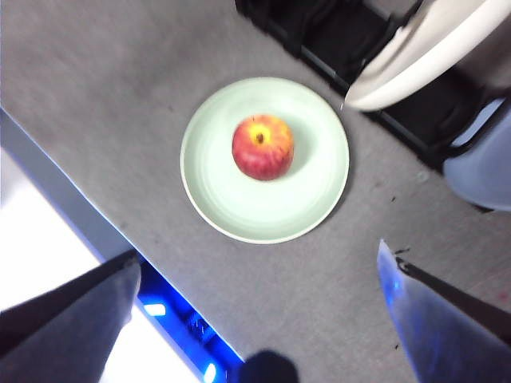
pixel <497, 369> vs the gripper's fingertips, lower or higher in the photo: lower
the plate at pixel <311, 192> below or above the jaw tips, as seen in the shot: above
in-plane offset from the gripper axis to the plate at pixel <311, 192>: right 6.1 cm, down 8.7 cm
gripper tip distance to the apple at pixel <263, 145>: 25.8 cm
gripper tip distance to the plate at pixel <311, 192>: 30.6 cm
